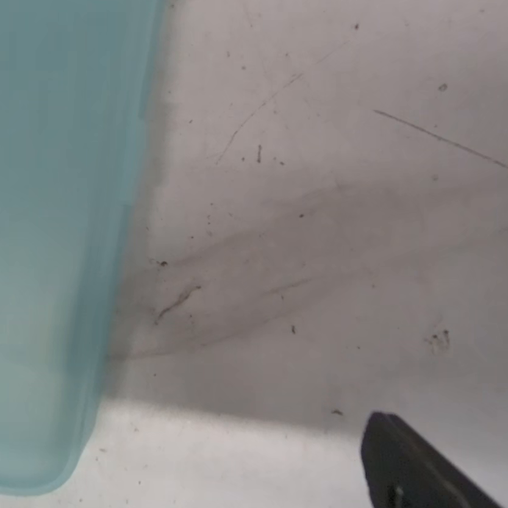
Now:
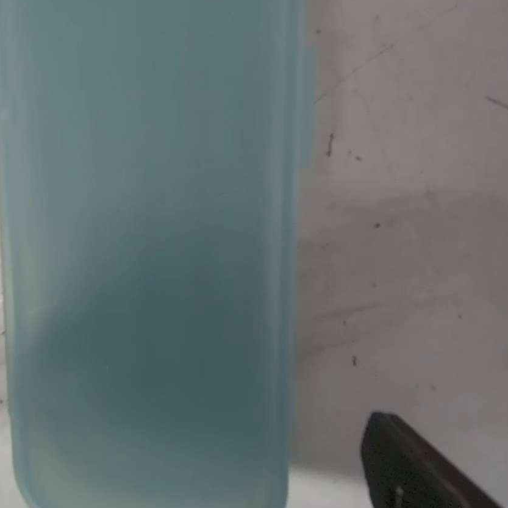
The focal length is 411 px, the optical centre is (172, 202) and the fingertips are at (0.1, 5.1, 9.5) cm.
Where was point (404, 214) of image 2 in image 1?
[321, 205]
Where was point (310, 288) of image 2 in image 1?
[253, 271]
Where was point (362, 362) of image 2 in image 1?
[299, 330]
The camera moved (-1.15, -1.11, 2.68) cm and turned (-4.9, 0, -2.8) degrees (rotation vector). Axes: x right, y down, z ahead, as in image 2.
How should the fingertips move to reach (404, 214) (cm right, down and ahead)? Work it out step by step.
Match in image 1: (321, 205)
Lens distortion: small
Corrected for the turn = (321, 205) rotated by (4.9, 0, 2.8) degrees = (322, 177)
Parallax in x = 322 - 404 = -82 px
Pixels from centre = 322 - 172 = 150 px
Depth = (focal length * move right - pixels from centre * move ahead) / parallax = (411 * (-1.15) - 150 * 2.68) / (-82) = (-472.65 - 402) / (-82) = -874.65 / (-82) = 10.7 cm
Right of the camera = (x - centre x) * depth / focal length = (404 - 172) * 10.7 / 411 = 6.0 cm
Down from the camera = (y - centre y) * depth / focal length = (214 - 202) * 10.7 / 411 = 0.3 cm
From the fingertips = (right, down, depth) - fingertips = (6.0, 0.3, 10.7) - (0.1, 5.1, 9.5) = (5.9, -4.8, 1.2) cm
Between the fingers? no
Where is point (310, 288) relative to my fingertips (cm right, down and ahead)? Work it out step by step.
Match in image 1: (253, 271)
Lens distortion: small
Corrected for the turn = (253, 271) rotated by (4.9, 0, 2.8) degrees = (250, 239)
Parallax in x = 250 - 310 = -60 px
Pixels from centre = 250 - 172 = 78 px
Depth = (focal length * move right - pixels from centre * move ahead) / parallax = (411 * (-1.15) - 78 * 2.68) / (-60) = (-472.65 - 209.04) / (-60) = -681.69 / (-60) = 11.4 cm
Right of the camera ≈ 3.8 cm
Down from the camera ≈ 2.2 cm
From the fingertips = (right, down, depth) - fingertips = (3.8, 2.2, 11.4) - (0.1, 5.1, 9.5) = (3.7, -2.9, 1.9) cm
Between the fingers? no
